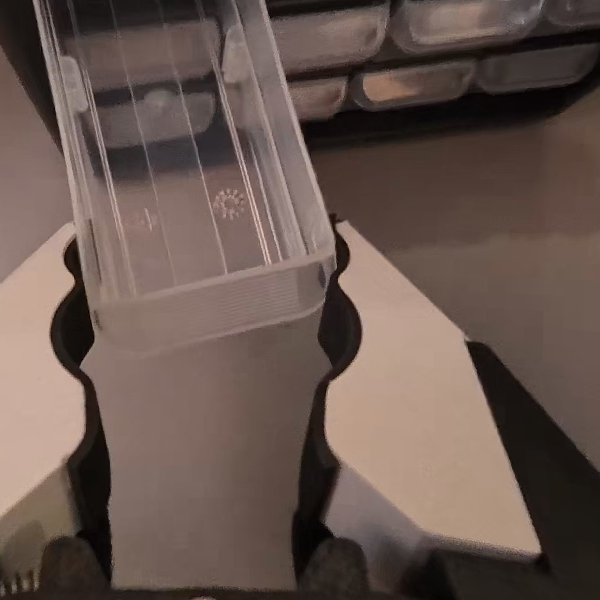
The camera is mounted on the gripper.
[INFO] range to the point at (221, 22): 14.1 centimetres
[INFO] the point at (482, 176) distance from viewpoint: 30.5 centimetres
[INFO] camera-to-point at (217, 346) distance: 26.0 centimetres
